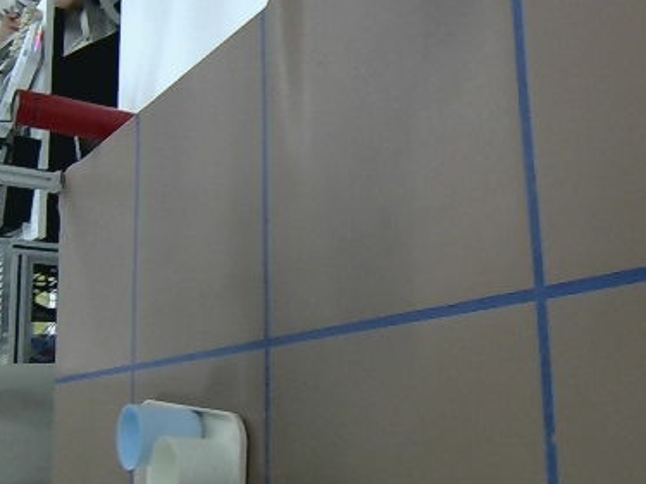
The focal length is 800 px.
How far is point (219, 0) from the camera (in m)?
1.289
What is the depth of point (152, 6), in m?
1.522
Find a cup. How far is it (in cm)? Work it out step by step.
Location: (145, 422)
Endpoints: (118, 436), (200, 436)
Span in pixels = 200 - 118 = 82 px
True span ≈ 10.0 cm
Distance from the camera = focal length × true span / span in pixels = 800 × 10.0 / 82 = 97.6 cm
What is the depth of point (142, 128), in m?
1.234
